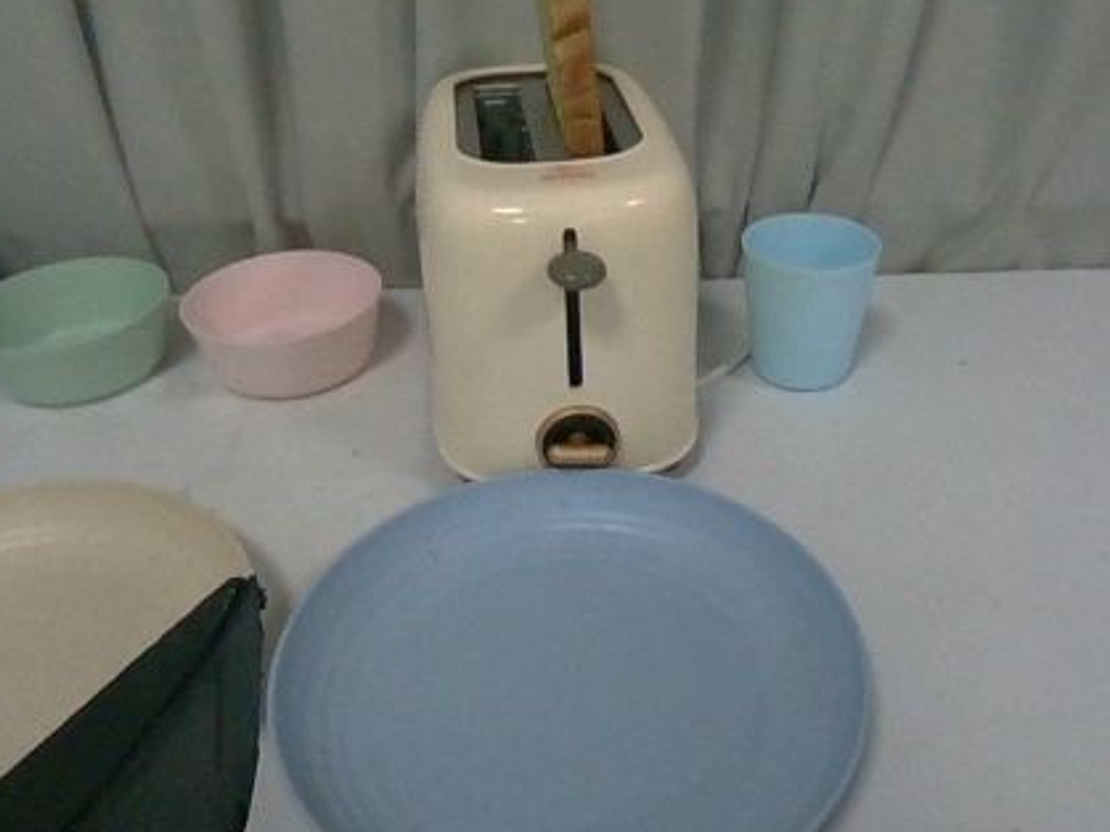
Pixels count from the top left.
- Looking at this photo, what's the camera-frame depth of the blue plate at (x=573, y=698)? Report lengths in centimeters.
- Approximately 41.2 centimeters.
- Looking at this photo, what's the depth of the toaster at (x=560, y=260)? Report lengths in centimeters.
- Approximately 44.1 centimeters.
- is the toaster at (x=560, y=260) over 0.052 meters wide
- Yes
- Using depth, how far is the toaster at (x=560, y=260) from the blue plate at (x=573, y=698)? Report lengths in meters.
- It's about 0.176 meters.
